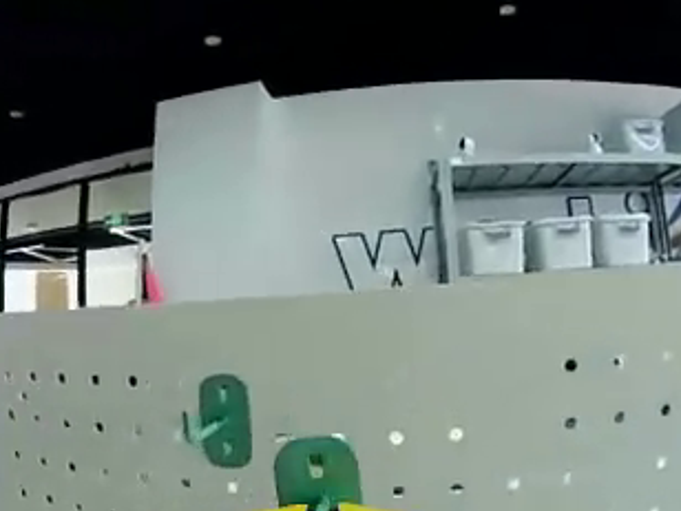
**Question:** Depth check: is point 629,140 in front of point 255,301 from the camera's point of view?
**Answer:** no

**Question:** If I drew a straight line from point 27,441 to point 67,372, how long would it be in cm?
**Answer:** ~6.2cm

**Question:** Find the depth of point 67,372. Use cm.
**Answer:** ~21.9cm

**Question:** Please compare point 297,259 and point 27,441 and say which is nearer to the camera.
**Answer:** point 27,441

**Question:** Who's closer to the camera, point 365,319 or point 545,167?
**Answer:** point 365,319

